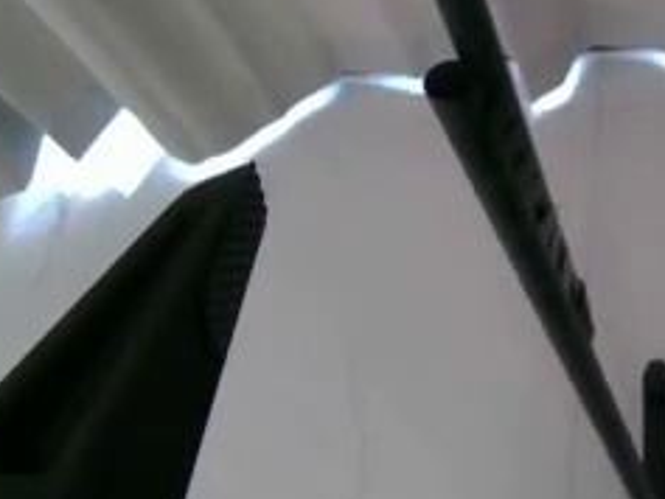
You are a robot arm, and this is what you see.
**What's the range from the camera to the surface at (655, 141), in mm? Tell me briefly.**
1131 millimetres from the camera.

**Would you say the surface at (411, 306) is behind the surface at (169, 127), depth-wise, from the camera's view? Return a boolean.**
false

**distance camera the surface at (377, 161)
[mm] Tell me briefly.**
It's roughly 1262 millimetres from the lens.

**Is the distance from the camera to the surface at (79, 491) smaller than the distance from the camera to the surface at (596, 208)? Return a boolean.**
true

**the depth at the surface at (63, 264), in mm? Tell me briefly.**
Approximately 1387 millimetres.

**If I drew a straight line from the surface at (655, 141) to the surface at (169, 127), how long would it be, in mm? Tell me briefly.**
I'd say 662 millimetres.

